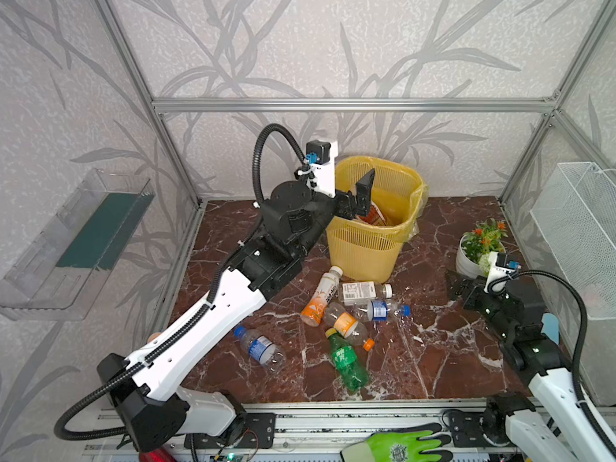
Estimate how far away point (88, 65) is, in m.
0.744
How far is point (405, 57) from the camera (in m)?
0.886
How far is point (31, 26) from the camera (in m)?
0.603
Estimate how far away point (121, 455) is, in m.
0.706
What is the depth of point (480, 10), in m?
0.799
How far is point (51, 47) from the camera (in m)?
0.652
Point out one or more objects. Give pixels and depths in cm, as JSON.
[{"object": "orange white milk tea bottle", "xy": [311, 314], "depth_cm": 87.7}, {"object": "green black work glove", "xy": [400, 458], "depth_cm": 70.4}, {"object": "green circuit board", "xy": [236, 460], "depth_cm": 71.0}, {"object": "green soda bottle", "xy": [356, 379], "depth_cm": 77.3}]
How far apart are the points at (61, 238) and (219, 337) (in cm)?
48.2
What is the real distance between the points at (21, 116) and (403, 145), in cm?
95.2
